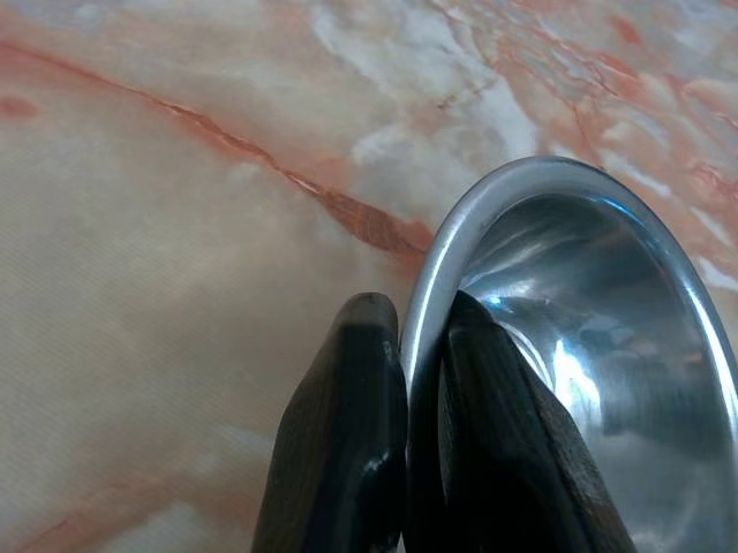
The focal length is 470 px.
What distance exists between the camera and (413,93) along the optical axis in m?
0.212

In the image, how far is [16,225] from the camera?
0.139m

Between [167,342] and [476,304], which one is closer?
[476,304]

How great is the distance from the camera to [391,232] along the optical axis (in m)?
0.173

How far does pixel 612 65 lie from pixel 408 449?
279mm

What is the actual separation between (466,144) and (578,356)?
0.104 metres

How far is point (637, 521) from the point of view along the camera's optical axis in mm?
128

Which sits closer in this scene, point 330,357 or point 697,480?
point 330,357

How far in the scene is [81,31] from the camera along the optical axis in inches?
7.09

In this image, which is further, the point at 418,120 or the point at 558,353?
the point at 418,120

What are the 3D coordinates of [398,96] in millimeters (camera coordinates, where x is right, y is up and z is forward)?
(12, 80, 209)

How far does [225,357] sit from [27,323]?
2.11 inches

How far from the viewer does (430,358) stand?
0.249 feet

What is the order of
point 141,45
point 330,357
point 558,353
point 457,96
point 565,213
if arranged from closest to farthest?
point 330,357 < point 565,213 < point 558,353 < point 141,45 < point 457,96

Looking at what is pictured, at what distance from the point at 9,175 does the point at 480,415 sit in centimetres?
16.2

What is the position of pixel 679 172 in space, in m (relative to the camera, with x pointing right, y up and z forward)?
(0.157, 0.052, 0.235)

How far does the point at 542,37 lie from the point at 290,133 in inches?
6.67

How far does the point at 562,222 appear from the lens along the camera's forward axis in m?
0.122

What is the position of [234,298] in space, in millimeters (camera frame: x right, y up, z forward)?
(-43, -8, 147)

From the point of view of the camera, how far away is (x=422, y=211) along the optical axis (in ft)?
0.594

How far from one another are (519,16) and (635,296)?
0.661 ft

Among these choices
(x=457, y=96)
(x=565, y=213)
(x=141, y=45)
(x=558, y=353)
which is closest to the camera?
(x=565, y=213)

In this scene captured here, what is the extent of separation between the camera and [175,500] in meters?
0.117
